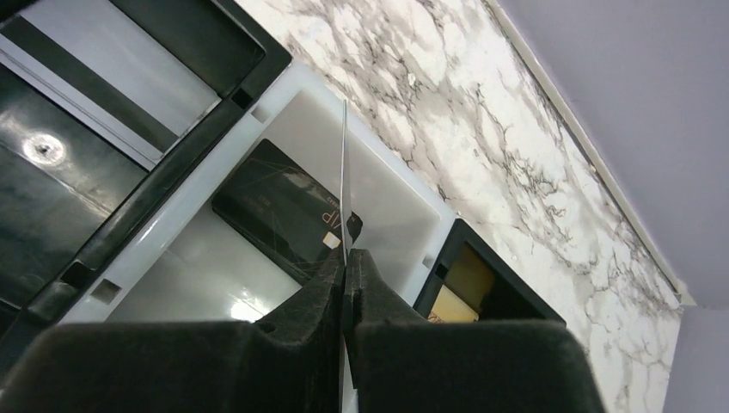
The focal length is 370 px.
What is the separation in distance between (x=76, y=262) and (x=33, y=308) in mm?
17

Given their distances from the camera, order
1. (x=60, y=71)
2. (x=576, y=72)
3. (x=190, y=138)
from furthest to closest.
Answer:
(x=576, y=72) > (x=60, y=71) > (x=190, y=138)

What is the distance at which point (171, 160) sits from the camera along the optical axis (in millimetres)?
143

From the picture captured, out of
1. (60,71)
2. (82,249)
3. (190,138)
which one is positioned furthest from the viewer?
(60,71)

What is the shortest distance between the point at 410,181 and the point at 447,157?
0.444ft

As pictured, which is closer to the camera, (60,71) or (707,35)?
(60,71)

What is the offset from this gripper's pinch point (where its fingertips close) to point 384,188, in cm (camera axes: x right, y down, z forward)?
(1.7, -3.0, 6.4)

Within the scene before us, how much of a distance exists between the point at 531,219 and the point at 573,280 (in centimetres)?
9.0

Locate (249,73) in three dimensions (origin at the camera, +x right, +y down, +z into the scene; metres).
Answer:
(-0.052, -0.060, 0.164)

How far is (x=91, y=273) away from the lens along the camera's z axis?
0.405 feet

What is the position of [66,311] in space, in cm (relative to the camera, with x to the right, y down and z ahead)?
(-9.7, 3.3, 11.9)

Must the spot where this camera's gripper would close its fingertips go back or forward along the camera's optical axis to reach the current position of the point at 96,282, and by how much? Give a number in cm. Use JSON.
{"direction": "back", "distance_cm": 2.5}

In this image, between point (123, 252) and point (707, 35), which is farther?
point (707, 35)

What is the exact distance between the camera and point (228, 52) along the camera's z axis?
18.5cm

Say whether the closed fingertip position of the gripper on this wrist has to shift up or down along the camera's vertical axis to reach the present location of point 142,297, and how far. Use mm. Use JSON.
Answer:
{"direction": "down", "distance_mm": 28}

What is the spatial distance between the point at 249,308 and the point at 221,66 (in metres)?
0.14

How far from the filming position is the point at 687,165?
422 mm

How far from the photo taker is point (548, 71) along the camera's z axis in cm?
42.9

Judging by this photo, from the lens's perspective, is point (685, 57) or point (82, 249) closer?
point (82, 249)

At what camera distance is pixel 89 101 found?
185 mm

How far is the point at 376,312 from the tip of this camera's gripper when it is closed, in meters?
0.07

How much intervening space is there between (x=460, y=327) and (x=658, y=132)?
19.95 inches

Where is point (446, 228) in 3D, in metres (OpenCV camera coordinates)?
(0.045, 0.011, 0.210)

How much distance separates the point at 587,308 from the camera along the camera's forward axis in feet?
1.33

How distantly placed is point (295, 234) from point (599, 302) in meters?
0.37

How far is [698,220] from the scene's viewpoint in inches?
18.17

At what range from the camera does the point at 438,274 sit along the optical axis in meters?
0.20
